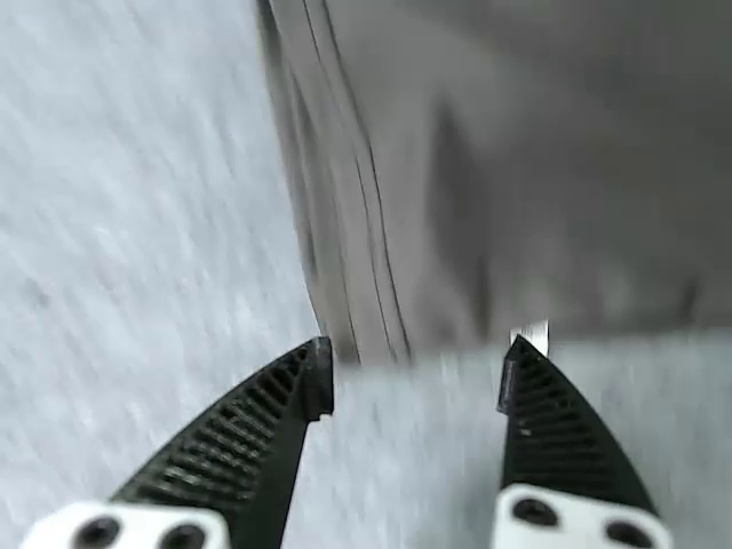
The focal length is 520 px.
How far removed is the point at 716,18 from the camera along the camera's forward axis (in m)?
0.191

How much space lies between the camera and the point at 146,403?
24.1cm

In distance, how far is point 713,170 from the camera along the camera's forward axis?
0.203 metres

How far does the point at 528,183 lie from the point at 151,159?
6.13 inches

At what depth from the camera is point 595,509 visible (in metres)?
0.074

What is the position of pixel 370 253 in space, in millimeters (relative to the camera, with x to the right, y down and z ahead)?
(8, -6, 220)

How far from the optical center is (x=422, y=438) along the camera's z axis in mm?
232

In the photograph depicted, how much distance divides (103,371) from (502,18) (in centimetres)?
22.6

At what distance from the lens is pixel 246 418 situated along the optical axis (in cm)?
9.8

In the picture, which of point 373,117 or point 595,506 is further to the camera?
point 373,117

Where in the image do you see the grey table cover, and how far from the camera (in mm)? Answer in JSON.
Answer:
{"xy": [116, 229], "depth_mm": 226}

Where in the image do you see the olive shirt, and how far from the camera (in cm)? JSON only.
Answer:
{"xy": [515, 172], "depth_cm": 21.0}

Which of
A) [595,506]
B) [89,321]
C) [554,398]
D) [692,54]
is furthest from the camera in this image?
[89,321]

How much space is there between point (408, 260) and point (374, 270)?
1.5cm

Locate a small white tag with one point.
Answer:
(528, 336)

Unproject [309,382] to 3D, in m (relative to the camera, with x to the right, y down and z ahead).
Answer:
(-0.010, 0.026, 0.119)

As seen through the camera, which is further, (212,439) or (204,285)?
(204,285)

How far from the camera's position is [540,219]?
0.213 meters

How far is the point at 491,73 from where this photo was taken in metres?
0.202
